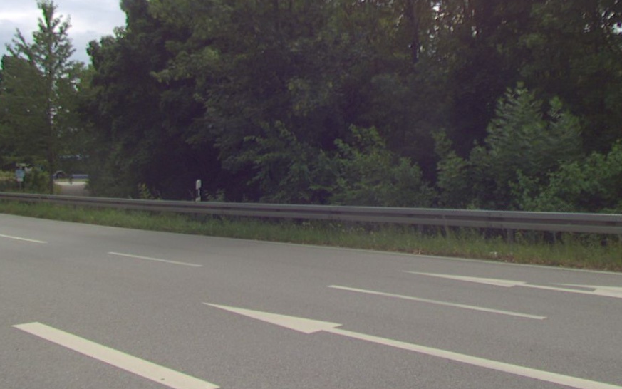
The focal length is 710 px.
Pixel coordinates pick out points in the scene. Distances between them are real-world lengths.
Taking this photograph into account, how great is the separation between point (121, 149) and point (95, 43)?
602cm

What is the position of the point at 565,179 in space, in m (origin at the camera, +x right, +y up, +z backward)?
(4.58, 0.28, -12.88)

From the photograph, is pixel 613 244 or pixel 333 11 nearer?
pixel 613 244

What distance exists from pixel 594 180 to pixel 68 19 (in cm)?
2747

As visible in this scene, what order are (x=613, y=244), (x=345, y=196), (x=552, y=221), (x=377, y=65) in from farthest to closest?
1. (x=377, y=65)
2. (x=345, y=196)
3. (x=552, y=221)
4. (x=613, y=244)

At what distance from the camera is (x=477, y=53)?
19645 mm

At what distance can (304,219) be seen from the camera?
53.1ft

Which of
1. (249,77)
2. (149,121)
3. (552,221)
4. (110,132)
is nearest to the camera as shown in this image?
(552,221)

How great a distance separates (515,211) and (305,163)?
576 centimetres

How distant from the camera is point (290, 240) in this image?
51.3 ft

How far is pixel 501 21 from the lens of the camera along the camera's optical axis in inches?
782

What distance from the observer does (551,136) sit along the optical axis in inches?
551

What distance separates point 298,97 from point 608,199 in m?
8.13

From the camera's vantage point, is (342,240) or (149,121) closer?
(342,240)

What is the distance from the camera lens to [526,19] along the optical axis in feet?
66.0

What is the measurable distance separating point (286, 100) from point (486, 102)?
577 cm

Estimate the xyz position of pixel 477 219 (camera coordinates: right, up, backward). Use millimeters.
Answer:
(2987, -432, -12902)

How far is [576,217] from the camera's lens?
455 inches

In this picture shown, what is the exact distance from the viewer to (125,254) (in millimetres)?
13873

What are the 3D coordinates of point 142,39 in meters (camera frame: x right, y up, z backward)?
(-7.21, 6.43, -29.97)

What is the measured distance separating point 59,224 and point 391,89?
461 inches

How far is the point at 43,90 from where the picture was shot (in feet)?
104

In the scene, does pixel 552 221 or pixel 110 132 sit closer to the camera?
pixel 552 221
